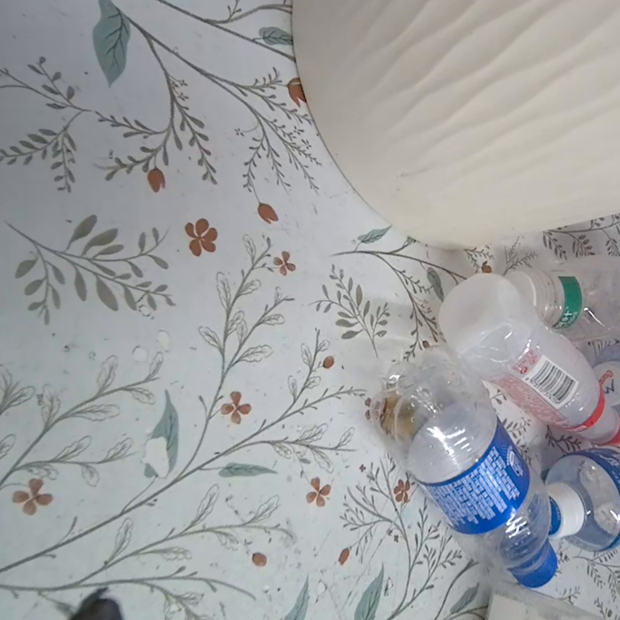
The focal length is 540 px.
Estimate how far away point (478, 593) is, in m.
0.35
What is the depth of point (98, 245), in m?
0.23
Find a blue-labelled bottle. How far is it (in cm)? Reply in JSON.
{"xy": [460, 454], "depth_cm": 27.6}
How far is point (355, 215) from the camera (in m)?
0.32
